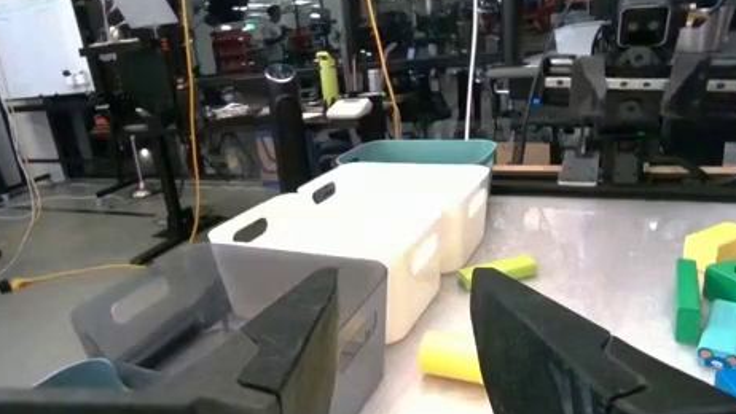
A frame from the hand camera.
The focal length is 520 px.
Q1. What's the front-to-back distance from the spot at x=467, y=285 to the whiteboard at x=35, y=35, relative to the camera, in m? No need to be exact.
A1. 3.3

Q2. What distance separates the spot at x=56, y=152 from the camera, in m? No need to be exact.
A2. 4.7

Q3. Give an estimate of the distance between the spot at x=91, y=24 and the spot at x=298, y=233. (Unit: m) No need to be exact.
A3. 4.2

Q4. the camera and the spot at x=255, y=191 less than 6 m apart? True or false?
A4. True

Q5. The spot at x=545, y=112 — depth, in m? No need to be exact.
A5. 0.6

